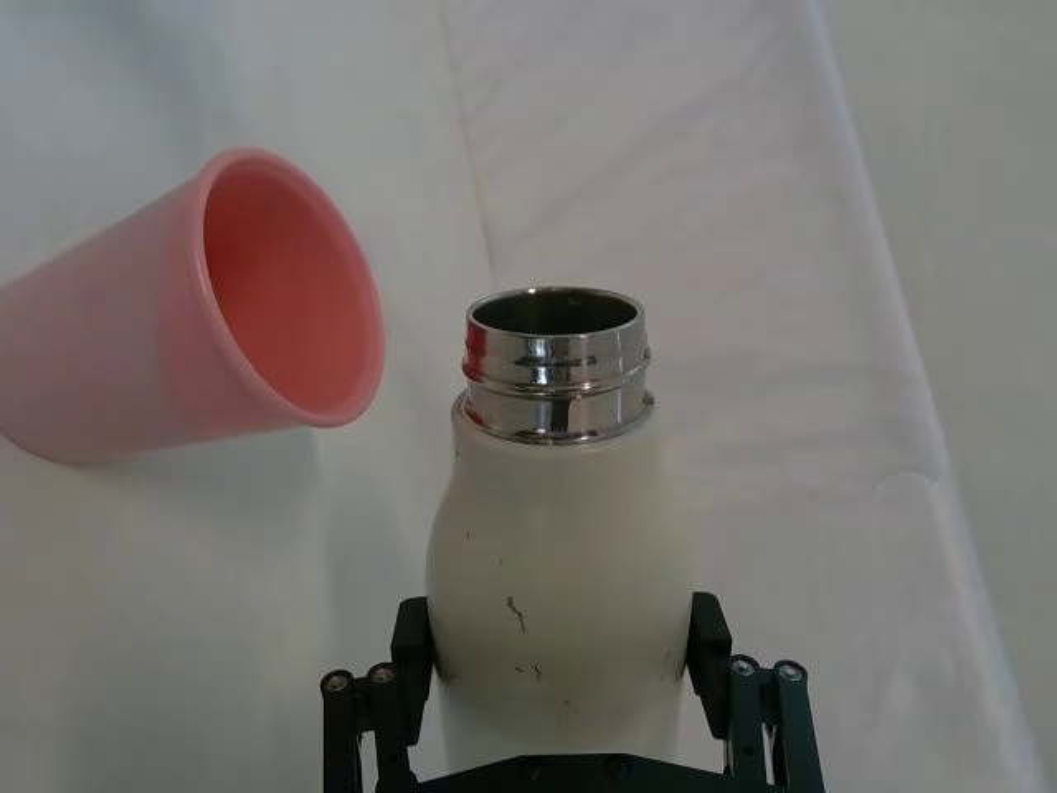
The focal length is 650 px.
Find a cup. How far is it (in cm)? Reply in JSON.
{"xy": [218, 314], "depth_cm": 12.6}
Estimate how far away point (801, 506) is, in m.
0.462
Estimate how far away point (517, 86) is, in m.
0.556
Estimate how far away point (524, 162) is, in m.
0.550
